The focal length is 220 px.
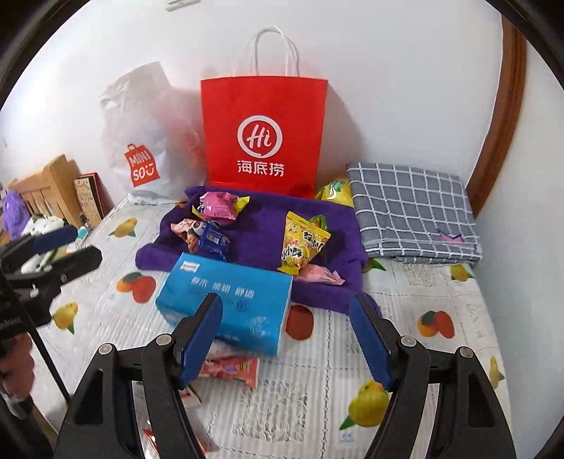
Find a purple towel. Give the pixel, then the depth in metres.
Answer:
(254, 226), 0.408 metres

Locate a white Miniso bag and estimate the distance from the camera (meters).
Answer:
(148, 141), 0.333 meters

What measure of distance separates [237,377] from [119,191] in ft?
2.533

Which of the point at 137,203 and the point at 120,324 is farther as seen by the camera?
the point at 137,203

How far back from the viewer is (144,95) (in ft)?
0.883

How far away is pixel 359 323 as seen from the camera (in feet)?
0.321

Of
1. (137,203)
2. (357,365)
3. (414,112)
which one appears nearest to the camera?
(357,365)

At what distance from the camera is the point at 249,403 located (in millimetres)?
191

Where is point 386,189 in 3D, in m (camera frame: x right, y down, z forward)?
(0.218, -0.111, 0.431)

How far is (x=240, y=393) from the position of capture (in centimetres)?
19.8

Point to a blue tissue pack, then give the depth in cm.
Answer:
(229, 300), 22.7 cm

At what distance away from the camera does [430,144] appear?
0.410m

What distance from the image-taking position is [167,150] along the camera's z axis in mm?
358

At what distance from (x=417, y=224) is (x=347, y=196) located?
0.162m

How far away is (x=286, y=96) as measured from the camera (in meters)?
0.307

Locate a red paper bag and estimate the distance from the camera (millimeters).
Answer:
(263, 134), 358 millimeters

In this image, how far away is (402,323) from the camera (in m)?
0.273

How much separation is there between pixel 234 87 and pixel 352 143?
0.288 meters

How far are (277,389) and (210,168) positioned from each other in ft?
1.369

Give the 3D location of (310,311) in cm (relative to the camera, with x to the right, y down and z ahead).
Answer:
(3.2, 9.8, 28.8)

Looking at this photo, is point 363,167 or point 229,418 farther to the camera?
point 363,167

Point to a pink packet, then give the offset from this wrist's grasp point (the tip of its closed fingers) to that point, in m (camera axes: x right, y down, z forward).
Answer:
(219, 207), offset (-0.118, -0.093, 0.231)

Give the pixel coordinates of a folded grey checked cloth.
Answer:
[412, 212]
